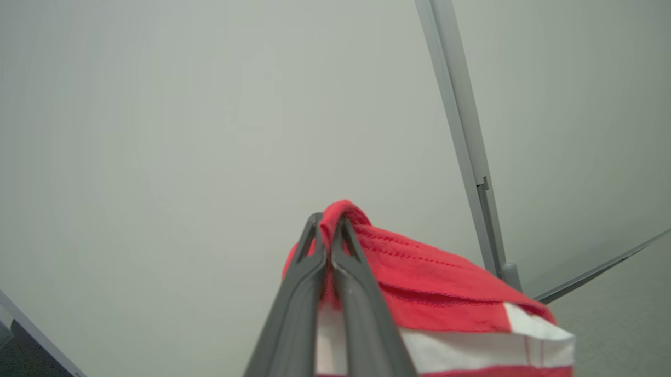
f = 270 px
Prompt: Which is closest to the camera between the point at column 51, row 138 and the point at column 526, row 48?
Response: The point at column 51, row 138

Prompt: Determine the distance from the point at column 51, row 138 to the point at column 77, row 193. I need it in m.
Response: 0.101 m

Prompt: How far is the point at column 216, row 40 from me, looking through this camera? I need it in m.
Response: 0.455 m

Prompt: Based on this photo, what's the distance between the point at column 260, row 154 and the point at column 526, row 48? I need it in m.
Response: 0.607 m

Prompt: Checking: how far is the point at column 348, row 44 from my camera right now? I need it in m.
Response: 0.502 m

Prompt: Find the distance between the point at column 207, row 25 and the point at column 216, row 40. I need it in m.
Response: 0.026 m

Prompt: distance camera the point at column 260, row 154
I need it in m.
Response: 0.511 m

